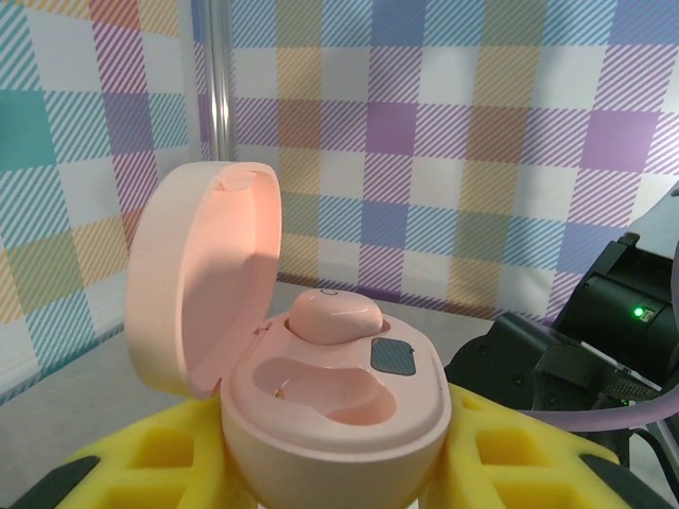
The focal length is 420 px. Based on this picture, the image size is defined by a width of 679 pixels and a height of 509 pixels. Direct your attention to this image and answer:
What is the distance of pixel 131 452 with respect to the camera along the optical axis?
0.060 m

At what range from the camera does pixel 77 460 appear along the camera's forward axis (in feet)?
0.190

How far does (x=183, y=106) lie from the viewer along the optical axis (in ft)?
2.424

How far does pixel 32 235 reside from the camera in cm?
51.2

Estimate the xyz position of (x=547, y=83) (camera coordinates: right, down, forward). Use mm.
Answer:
(329, -265, 634)

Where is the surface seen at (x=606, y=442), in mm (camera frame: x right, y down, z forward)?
(157, 108, 237)

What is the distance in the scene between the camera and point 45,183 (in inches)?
20.48

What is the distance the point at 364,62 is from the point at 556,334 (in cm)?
61.0

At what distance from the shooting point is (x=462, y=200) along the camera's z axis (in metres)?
0.730

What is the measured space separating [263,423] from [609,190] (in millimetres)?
751

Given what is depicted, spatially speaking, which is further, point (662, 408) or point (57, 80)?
point (57, 80)

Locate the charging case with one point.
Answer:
[340,414]

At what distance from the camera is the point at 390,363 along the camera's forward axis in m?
0.077

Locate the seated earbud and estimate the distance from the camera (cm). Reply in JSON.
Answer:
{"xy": [334, 315], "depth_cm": 8.7}

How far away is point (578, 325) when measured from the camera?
0.265 meters

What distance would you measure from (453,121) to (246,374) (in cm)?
70.5

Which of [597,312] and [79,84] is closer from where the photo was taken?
[597,312]

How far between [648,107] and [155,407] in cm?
78.4

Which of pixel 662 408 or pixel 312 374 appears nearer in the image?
pixel 312 374
